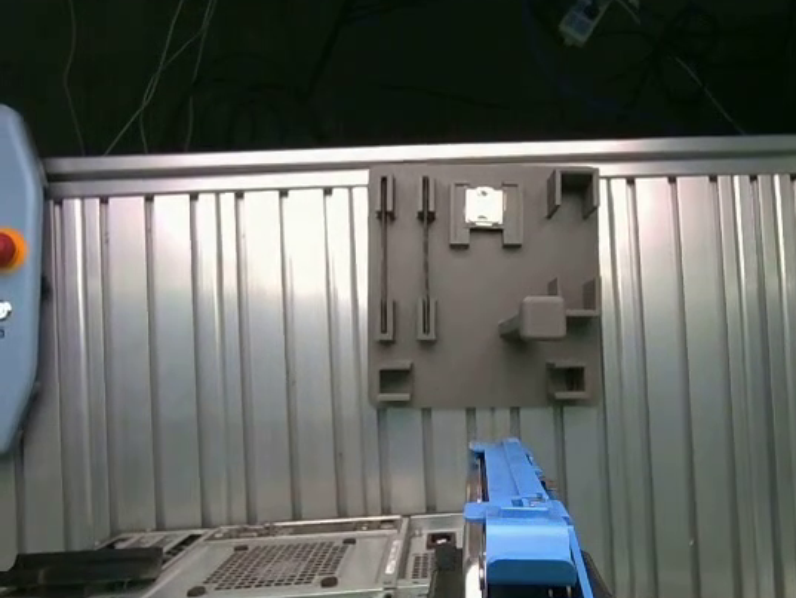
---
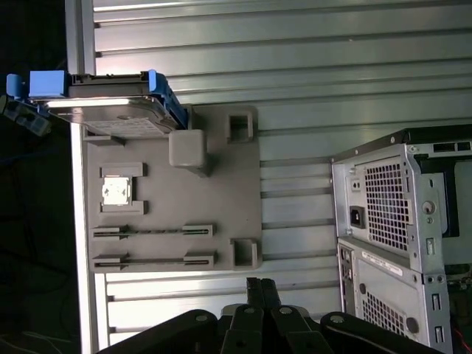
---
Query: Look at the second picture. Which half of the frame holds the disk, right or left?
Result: left
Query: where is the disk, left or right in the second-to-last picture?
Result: right
